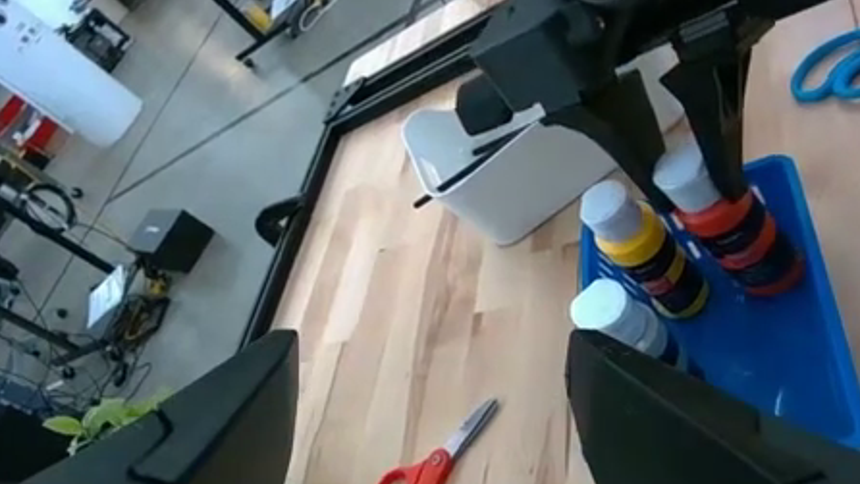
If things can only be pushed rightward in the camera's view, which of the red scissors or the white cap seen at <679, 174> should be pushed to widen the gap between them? the white cap
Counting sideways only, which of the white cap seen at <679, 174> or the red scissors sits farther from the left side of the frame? the white cap
